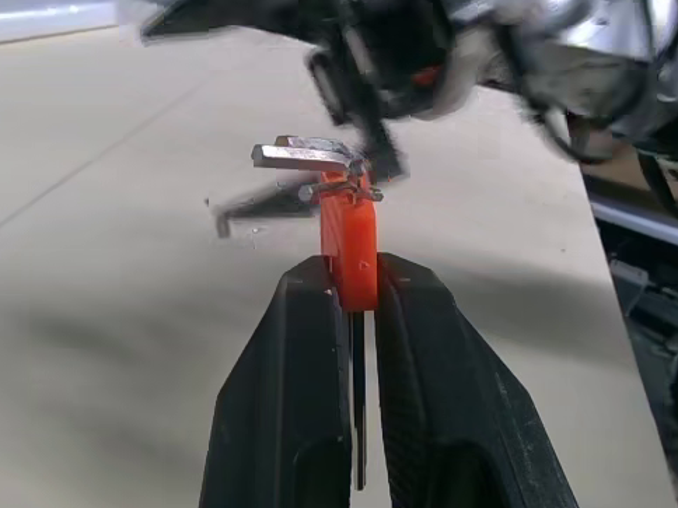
1. Is the spot at pixel x=59, y=216 more remote from the camera than the spot at pixel x=597, y=128? Reply YES or NO.
YES.
2. Depth to the spot at pixel x=552, y=70, please. [cm] Tell me briefly.
Roughly 23.6 cm from the viewpoint.
3. How far do you reckon the spot at pixel x=418, y=400 is from the spot at pixel x=59, y=216, in cm? Tell me briefly.
approx 31.6 cm
4. Is it the spot at pixel x=418, y=400 or the spot at pixel x=636, y=136 that's closer to the camera? Tell me briefly.
the spot at pixel x=418, y=400
5. how far away is the spot at pixel x=499, y=301 from the camera in this shot
[cm] Tell me briefly.
Maybe 33.1 cm.
